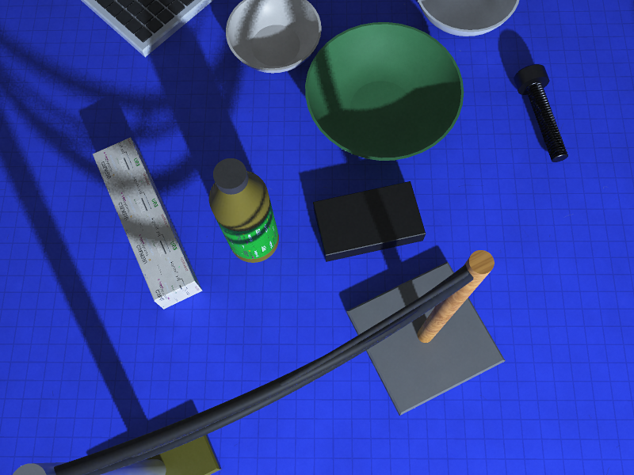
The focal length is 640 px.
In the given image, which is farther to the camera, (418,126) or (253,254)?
(418,126)

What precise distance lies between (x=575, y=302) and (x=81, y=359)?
550mm

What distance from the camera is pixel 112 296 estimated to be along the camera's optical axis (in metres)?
0.73

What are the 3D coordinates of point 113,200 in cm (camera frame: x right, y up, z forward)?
(-22.8, 4.1, 71.9)

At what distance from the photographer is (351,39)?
78.4 centimetres

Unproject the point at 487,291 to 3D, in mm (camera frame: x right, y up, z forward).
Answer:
(191, -61, 717)

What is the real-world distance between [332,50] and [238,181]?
0.953 ft

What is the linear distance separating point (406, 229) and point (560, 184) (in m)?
0.20

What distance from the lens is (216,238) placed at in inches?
29.35

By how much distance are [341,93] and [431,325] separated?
333 mm

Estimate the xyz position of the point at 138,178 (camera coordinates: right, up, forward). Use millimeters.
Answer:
(-203, 67, 727)

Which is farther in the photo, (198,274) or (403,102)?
(403,102)

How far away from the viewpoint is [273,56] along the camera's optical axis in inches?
32.21

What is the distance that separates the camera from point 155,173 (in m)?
0.77

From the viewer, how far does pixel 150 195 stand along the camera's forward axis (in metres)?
0.72

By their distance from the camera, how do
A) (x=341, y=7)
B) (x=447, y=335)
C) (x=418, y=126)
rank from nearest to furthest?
(x=447, y=335), (x=418, y=126), (x=341, y=7)

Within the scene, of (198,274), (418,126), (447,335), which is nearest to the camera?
(447,335)

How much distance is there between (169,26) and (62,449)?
524 mm

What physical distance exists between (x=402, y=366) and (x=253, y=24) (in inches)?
18.54

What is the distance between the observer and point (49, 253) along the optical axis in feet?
2.44

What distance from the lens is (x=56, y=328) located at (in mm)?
716

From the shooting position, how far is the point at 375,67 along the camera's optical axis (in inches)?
31.67
